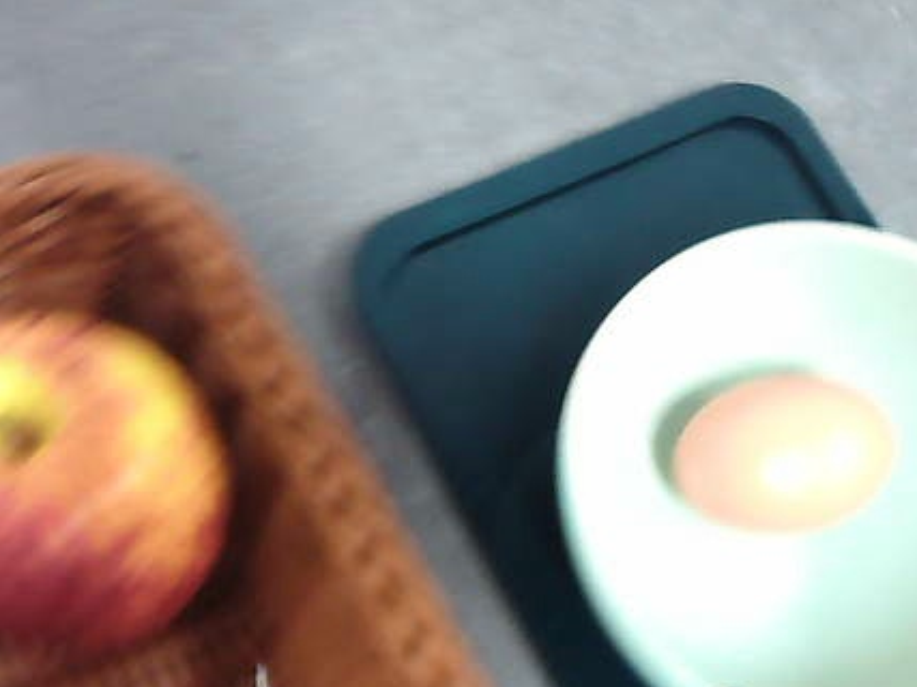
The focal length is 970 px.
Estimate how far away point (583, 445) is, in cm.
23.1
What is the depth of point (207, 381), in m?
0.23
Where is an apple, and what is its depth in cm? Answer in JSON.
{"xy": [33, 475], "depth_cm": 18.7}
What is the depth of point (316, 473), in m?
0.21
